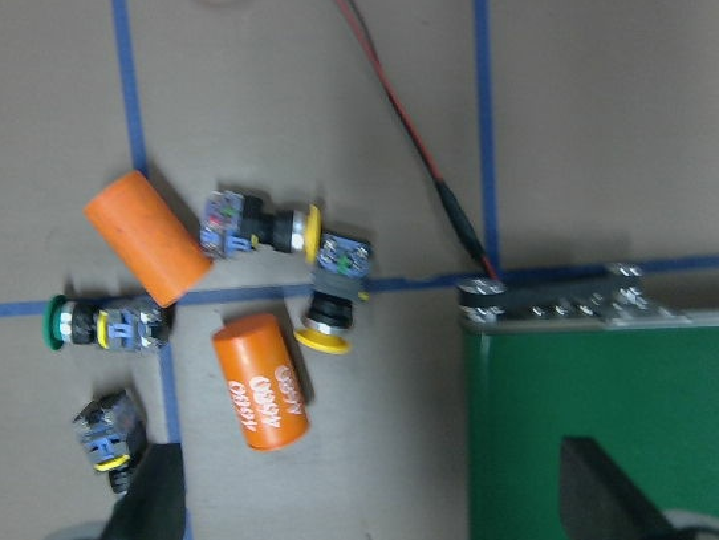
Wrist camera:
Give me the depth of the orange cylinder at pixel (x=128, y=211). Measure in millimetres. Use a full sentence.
The camera is separated from the orange cylinder at pixel (x=128, y=211) by 388mm.

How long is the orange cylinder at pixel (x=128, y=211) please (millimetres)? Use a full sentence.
The longest visible dimension of the orange cylinder at pixel (x=128, y=211) is 81mm.

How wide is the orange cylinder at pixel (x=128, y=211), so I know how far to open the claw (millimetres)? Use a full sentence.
The real width of the orange cylinder at pixel (x=128, y=211) is roughly 43mm.

